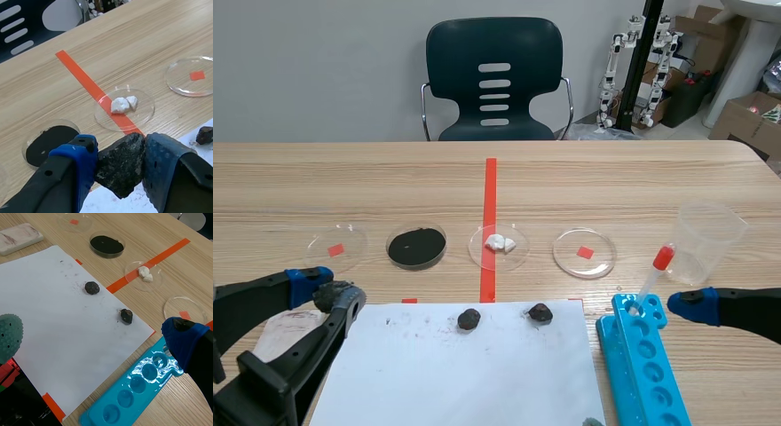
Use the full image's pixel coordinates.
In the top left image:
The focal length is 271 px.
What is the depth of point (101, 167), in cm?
13.3
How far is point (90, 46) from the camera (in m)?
0.532
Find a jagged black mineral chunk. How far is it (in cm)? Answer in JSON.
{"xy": [118, 174], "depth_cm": 13.0}
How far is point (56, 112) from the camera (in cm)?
43.1
